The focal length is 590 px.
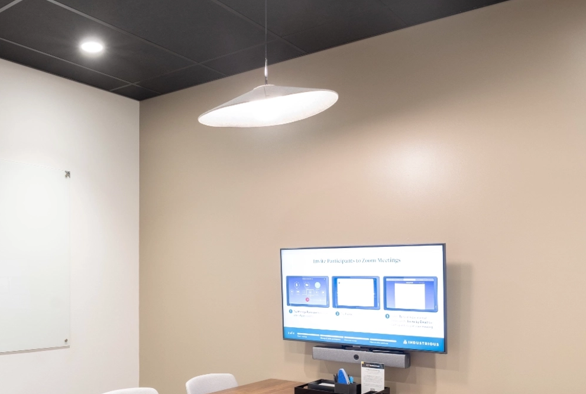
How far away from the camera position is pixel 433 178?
3.64 metres

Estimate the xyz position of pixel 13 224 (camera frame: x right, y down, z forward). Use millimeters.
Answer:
(-1961, 181, 3922)

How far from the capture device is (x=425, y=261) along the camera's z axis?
11.3 ft

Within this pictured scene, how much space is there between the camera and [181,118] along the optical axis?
188 inches

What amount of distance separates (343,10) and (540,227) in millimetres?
1577

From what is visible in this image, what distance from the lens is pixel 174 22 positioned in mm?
3583

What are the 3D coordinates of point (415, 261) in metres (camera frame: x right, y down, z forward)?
(0.67, 0.38, 3.46)

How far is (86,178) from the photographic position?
14.8 feet

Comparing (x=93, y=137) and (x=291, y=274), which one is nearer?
(x=291, y=274)

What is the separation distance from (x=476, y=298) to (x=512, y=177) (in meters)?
0.67

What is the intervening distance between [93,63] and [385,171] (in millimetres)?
2141

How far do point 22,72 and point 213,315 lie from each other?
2245 mm

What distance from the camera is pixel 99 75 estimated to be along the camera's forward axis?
441 centimetres

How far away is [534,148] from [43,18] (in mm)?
2802

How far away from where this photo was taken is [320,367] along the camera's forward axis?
385cm

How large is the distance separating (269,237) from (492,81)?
5.39ft

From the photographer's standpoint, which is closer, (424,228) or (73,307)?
(424,228)

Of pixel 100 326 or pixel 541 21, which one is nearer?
pixel 541 21

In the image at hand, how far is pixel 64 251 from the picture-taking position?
167 inches

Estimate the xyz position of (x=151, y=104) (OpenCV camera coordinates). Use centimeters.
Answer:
(-120, -77, 500)

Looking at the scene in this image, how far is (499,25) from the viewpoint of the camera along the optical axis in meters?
3.57
